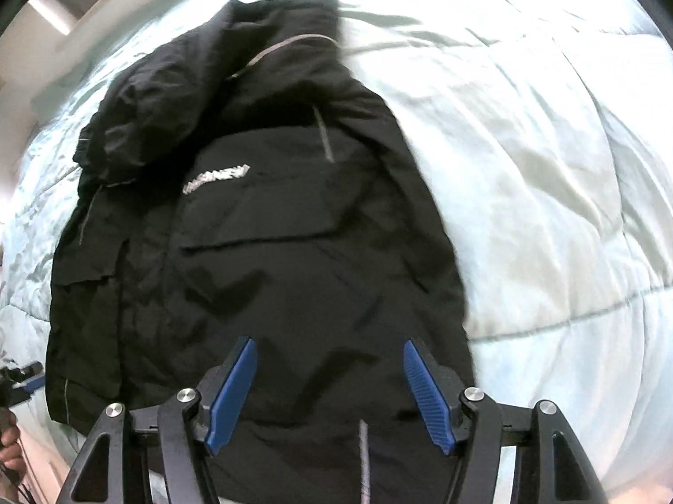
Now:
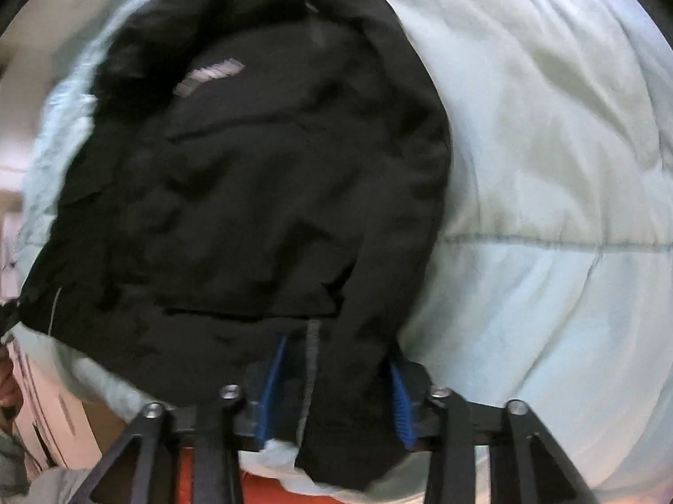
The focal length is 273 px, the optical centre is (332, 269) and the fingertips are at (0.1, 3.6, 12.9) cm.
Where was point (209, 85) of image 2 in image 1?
[221, 189]
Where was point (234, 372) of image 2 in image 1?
[288, 473]
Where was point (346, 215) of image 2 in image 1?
[377, 340]
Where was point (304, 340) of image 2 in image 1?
[356, 439]
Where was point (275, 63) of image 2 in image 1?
[291, 178]
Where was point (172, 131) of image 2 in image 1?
[186, 239]
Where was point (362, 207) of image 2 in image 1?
[389, 333]
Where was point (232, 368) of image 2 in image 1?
[284, 469]
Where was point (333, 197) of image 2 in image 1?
[365, 322]
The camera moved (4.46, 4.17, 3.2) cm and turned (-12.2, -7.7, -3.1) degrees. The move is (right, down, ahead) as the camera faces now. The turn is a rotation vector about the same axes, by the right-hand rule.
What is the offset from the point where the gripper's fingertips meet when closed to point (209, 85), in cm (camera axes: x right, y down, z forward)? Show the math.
Match in image 1: (221, 189)
Lens distortion: too large to triangulate
Depth by eye ≈ 18.3 cm
Right of the camera ≈ -11.0 cm
Down from the camera ≈ -16.5 cm
Offset = (right, down, depth) - fingertips = (-11.0, -16.5, 18.3) - (0.1, 3.6, 12.9) = (-11.1, -20.1, 5.4) cm
Would closing now pinch that exact spot? no
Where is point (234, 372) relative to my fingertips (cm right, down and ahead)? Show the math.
Match in image 1: (288, 473)
Lens distortion: large, but it has little effect on this depth
Without the rotation = (288, 473) rotated by (12.2, 7.7, 3.1) degrees = (320, 391)
Shift in x = 320 - 234 = 86 px
Pixels from centre = 320 - 332 = -12 px
Depth = (focal length · move right - pixels from centre · move ahead) / shift = (273 · 4.46 - (-12) · 3.2) / 86 = (1217.58 - (-38.4)) / 86 = 1255.98 / 86 = 14.6 cm
Right of the camera ≈ -5.8 cm
Down from the camera ≈ 6.2 cm
Offset = (right, down, depth) - fingertips = (-5.8, 6.2, 14.6) - (0.1, 3.6, 12.9) = (-5.9, 2.6, 1.7) cm
Would closing now pinch that exact spot? no
